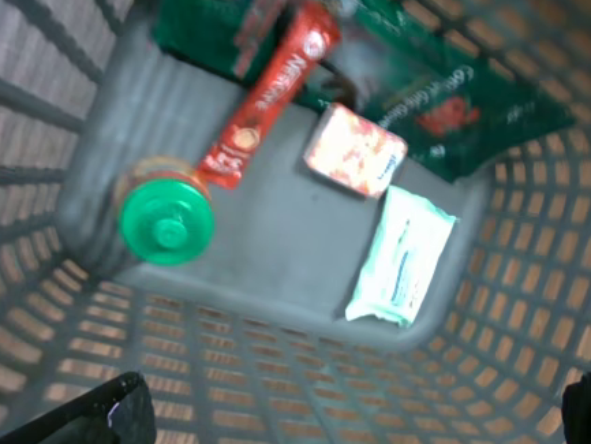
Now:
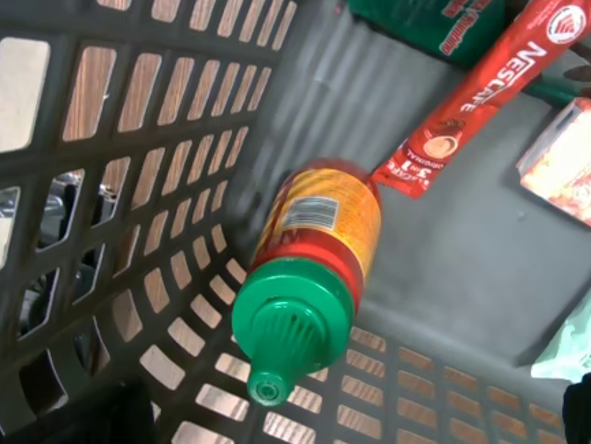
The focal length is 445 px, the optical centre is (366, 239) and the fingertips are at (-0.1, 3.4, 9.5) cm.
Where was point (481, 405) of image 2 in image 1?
[319, 355]
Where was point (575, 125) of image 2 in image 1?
[334, 117]
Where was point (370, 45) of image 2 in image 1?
[178, 71]
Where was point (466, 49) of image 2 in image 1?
[250, 70]
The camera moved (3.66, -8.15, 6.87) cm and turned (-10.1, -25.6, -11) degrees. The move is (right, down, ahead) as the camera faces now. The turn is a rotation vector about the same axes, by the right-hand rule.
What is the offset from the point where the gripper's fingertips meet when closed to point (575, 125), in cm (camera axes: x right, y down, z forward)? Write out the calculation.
In image 1: (334, 117)
Lens distortion: small
Corrected for the turn = (334, 117) rotated by (10.1, 25.6, 11) degrees = (583, 28)
Parallax in y = 28 − 125 = -97 px
Pixels from centre = 28 − 239 = -211 px
Depth = (focal length × move down − pixels from centre × move ahead) / parallax = (445 × (-8.15) − (-211) × 6.87) / (-97) = (-3626.75 − (-1449.57)) / (-97) = -2177.18 / (-97) = 22.4 cm
Right of the camera ≈ 10.7 cm
Down from the camera ≈ -5.9 cm
From the fingertips = (right, down, depth) − fingertips = (10.7, -5.9, 22.4) − (-0.1, 3.4, 9.5) = (10.8, -9.3, 12.9) cm
Between the fingers? no
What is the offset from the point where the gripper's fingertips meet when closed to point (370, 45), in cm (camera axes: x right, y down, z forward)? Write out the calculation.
In image 1: (178, 71)
Lens distortion: small
Corrected for the turn = (178, 71) rotated by (10.1, 25.6, 11) degrees = (423, -26)
Parallax in y = -26 − 45 = -71 px
Pixels from centre = -26 − 239 = -265 px
Depth = (focal length × move down − pixels from centre × move ahead) / parallax = (445 × (-8.15) − (-265) × 6.87) / (-71) = (-3626.75 − (-1820.55)) / (-71) = -1806.2 / (-71) = 25.4 cm
Right of the camera = (x − centre x) × depth / focal length = (370 − 366) × 25.4 / 445 = 0.2 cm
Down from the camera = (y − centre y) × depth / focal length = (45 − 239) × 25.4 / 445 = -11.1 cm
From the fingertips = (right, down, depth) − fingertips = (0.2, -11.1, 25.4) − (-0.1, 3.4, 9.5) = (0.3, -14.5, 15.9) cm
Between the fingers? no
